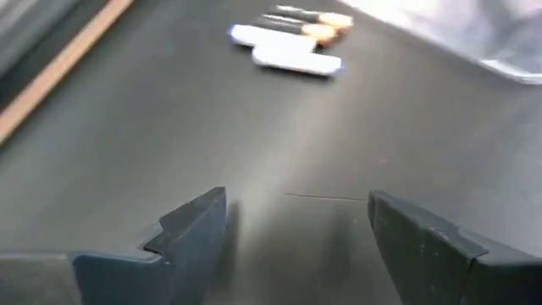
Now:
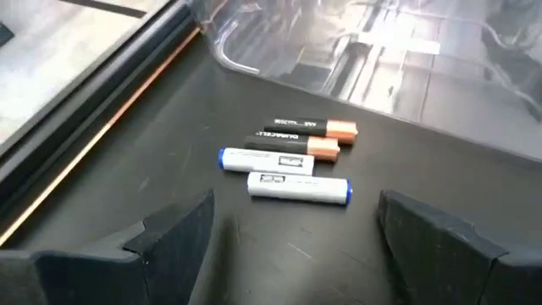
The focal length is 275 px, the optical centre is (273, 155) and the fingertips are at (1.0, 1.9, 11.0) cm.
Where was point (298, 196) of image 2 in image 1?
[297, 69]
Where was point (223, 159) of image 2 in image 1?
[232, 34]
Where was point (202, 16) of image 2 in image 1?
out of view
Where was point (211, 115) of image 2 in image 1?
[216, 2]
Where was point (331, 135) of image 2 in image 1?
[330, 24]
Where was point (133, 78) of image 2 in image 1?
out of view
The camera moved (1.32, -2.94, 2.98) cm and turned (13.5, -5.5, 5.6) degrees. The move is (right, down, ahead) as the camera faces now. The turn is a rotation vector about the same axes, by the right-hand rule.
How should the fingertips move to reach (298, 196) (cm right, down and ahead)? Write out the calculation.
Match in image 1: (297, 69)
Lens distortion: small
Corrected for the turn = (297, 69) rotated by (-13.5, 5.5, -5.6) degrees = (317, 133)
Disparity in y = 133 - 196 = -63 px
Pixels from centre = 133 - 155 = -22 px
Depth = (focal length * move down - pixels from centre * move ahead) / disparity = (275 * (-2.94) - (-22) * 2.98) / (-63) = (-808.5 - (-65.56)) / (-63) = -742.94 / (-63) = 11.8 cm
Right of the camera = (x - centre x) * depth / focal length = (298 - 273) * 11.8 / 275 = 1.1 cm
Down from the camera = (y - centre y) * depth / focal length = (196 - 155) * 11.8 / 275 = 1.8 cm
From the fingertips = (right, down, depth) - fingertips = (1.1, 1.8, 11.8) - (1.0, 1.9, 11.0) = (0.1, -0.1, 0.8) cm
If I closed now, would that point be between the fingertips? maybe
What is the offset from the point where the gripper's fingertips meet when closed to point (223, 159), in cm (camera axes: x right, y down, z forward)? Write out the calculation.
Match in image 1: (232, 34)
Lens distortion: small
Corrected for the turn = (232, 34) rotated by (-13.5, 5.5, -5.6) degrees = (253, 109)
Disparity in y = 109 - 159 = -50 px
Pixels from centre = 109 - 155 = -46 px
Depth = (focal length * move down - pixels from centre * move ahead) / disparity = (275 * (-2.94) - (-46) * 2.98) / (-50) = (-808.5 - (-137.08)) / (-50) = -671.42 / (-50) = 13.4 cm
Right of the camera = (x - centre x) * depth / focal length = (223 - 273) * 13.4 / 275 = -2.4 cm
Down from the camera = (y - centre y) * depth / focal length = (159 - 155) * 13.4 / 275 = 0.2 cm
From the fingertips = (right, down, depth) - fingertips = (-2.4, 0.2, 13.4) - (1.0, 1.9, 11.0) = (-3.4, -1.7, 2.4) cm
If I closed now, would that point be between the fingertips? no
